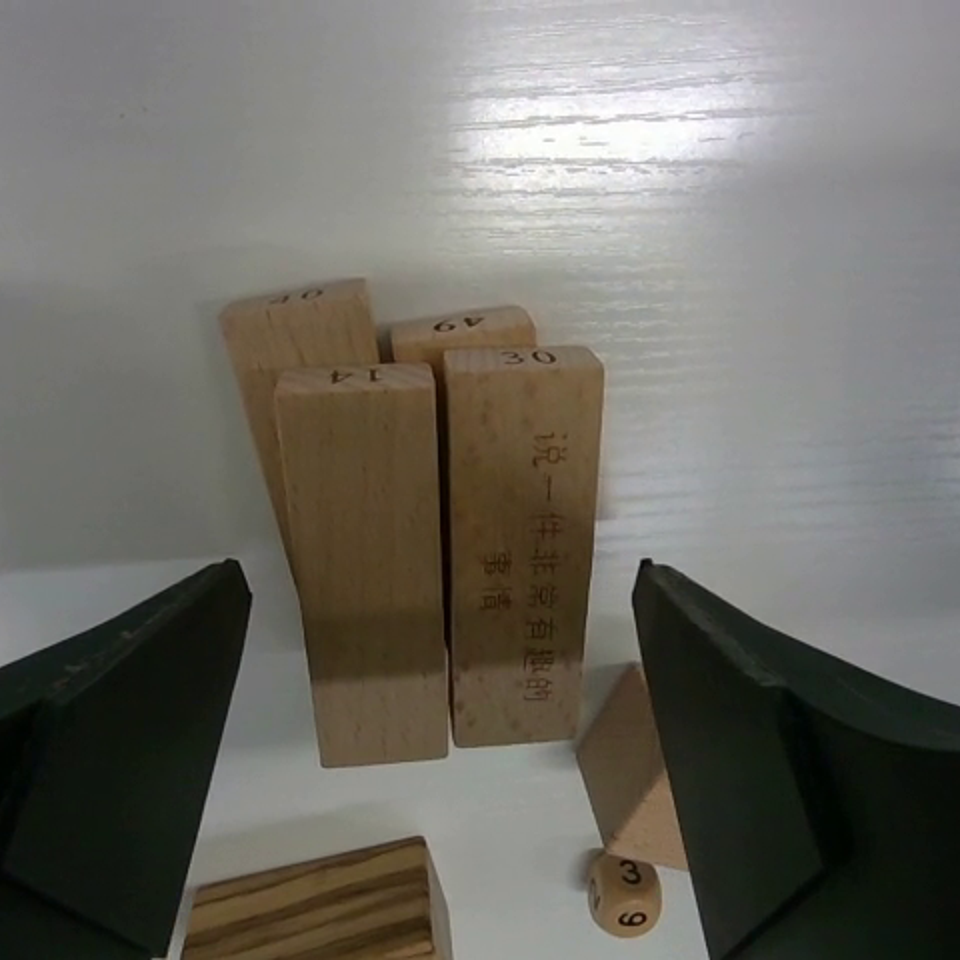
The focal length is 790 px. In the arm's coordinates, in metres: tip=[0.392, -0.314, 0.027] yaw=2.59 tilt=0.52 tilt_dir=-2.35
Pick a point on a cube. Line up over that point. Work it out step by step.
Cube: pixel (635, 769)
Going straight down, the gripper lands at: (436, 578)
Gap right in the image ~ 0.040 m
Gap up in the image ~ -0.046 m
Image right, in the arm's axes = (cos(yaw), sin(yaw)) = (cos(2.59), sin(2.59)) = (-0.852, 0.524)
Image up, in the arm's axes = (-sin(yaw), cos(yaw)) = (-0.524, -0.852)
Move = gap right * image right + gap up * image up = 0.040 * (-0.852, 0.524) + (-0.046) * (-0.524, -0.852) = (-0.010, 0.060) m
New position = tip + move = (0.392, -0.314) + (-0.010, 0.060) = (0.382, -0.254) m
Length of the move = sqrt((-0.010)**2 + 0.060**2) = 0.061 m
Lined up before moving (within 0.02 m)? 0.061 >= 0.02, so no
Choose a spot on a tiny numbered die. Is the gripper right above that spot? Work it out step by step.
Tiny numbered die: pixel (623, 897)
Going straight down, the gripper lands at: (436, 578)
Gap right in the image ~ 0.046 m
Gap up in the image ~ -0.097 m
Image right, in the arm's axes = (cos(yaw), sin(yaw)) = (cos(2.59), sin(2.59)) = (-0.852, 0.524)
Image up, in the arm's axes = (-sin(yaw), cos(yaw)) = (-0.524, -0.852)
Move = gap right * image right + gap up * image up = 0.046 * (-0.852, 0.524) + (-0.097) * (-0.524, -0.852) = (0.012, 0.107) m
New position = tip + move = (0.392, -0.314) + (0.012, 0.107) = (0.404, -0.207) m
Length of the move = sqrt(0.012**2 + 0.107**2) = 0.108 m
Lined up (within 0.02 m)? 0.108 >= 0.02, so no
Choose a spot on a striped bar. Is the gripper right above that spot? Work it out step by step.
Striped bar: pixel (315, 911)
Going straight down, the gripper lands at: (436, 578)
Gap right in the image ~ -0.030 m
Gap up in the image ~ -0.090 m
Image right, in the arm's axes = (cos(yaw), sin(yaw)) = (cos(2.59), sin(2.59)) = (-0.852, 0.524)
Image up, in the arm's axes = (-sin(yaw), cos(yaw)) = (-0.524, -0.852)
Move = gap right * image right + gap up * image up = -0.030 * (-0.852, 0.524) + (-0.090) * (-0.524, -0.852) = (0.073, 0.061) m
New position = tip + move = (0.392, -0.314) + (0.073, 0.061) = (0.465, -0.253) m
Length of the move = sqrt(0.073**2 + 0.061**2) = 0.095 m
Lined up (within 0.02 m)? 0.095 >= 0.02, so no
